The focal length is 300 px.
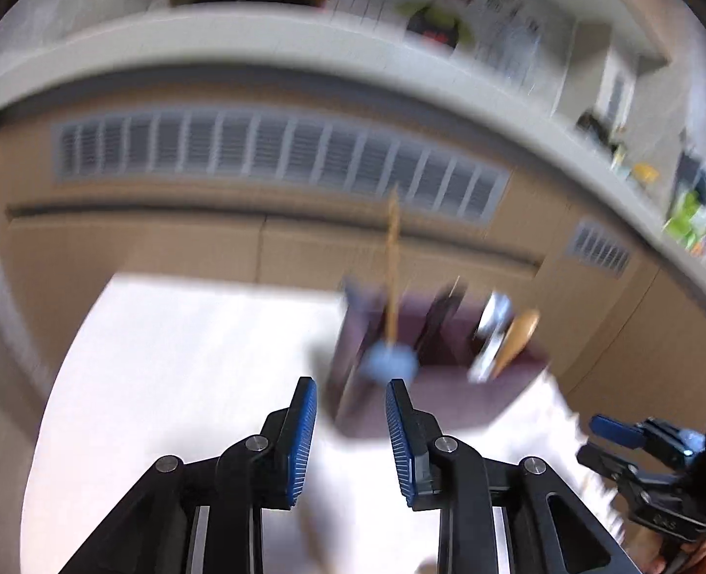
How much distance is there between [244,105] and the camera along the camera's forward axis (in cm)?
25.1

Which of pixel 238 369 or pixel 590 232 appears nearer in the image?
pixel 238 369

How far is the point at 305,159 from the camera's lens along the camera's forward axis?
0.983 ft

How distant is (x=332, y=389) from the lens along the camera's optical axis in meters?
0.266

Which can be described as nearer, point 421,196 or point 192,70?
point 192,70

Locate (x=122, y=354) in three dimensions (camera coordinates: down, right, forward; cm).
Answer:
(6.4, -23.6, 23.6)

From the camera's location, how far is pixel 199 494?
0.056 m

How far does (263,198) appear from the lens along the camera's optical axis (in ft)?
1.036

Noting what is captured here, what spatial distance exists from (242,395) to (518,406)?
31.9 centimetres

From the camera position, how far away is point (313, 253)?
370 millimetres

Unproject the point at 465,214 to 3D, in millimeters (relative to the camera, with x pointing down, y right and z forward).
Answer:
(-97, 147, 370)

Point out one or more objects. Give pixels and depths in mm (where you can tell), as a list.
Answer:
- wooden chopstick [392, 270]
- dark purple holder [446, 368]
- metal utensil [492, 329]: 284 mm
- wooden handle [519, 336]: 261 mm

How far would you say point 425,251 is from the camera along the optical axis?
1.299 feet

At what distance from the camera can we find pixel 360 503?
0.638 ft

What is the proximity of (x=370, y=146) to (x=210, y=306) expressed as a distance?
0.848 ft

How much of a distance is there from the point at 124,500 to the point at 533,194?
48.9 cm

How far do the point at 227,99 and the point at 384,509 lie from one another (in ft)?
1.321

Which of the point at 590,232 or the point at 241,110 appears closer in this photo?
the point at 241,110
